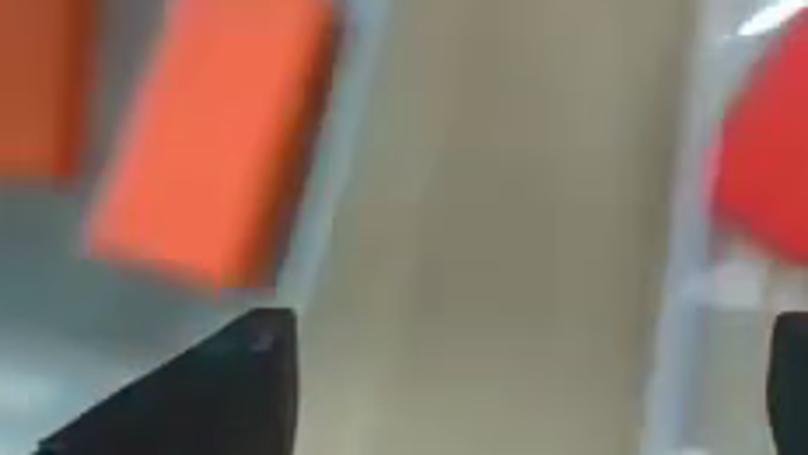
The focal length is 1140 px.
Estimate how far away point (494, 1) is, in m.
0.247
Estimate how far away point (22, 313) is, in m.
0.244
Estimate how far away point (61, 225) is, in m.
0.244
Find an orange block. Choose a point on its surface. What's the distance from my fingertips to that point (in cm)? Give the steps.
Where the fingertips would meet: at (557, 370), depth ≈ 11.0 cm
Orange block: at (208, 166), depth ≈ 21.4 cm
Ahead = object depth − fingertip depth = 21.4 − 11.0 = 10.4 cm
Right of the fingertips ≈ -5.6 cm
Down from the fingertips ≈ -2.0 cm
Straight-line distance = √(ahead² + right² + down²) = √(10.4² + (-5.6)² + (-2.0)²) = 12.0 cm
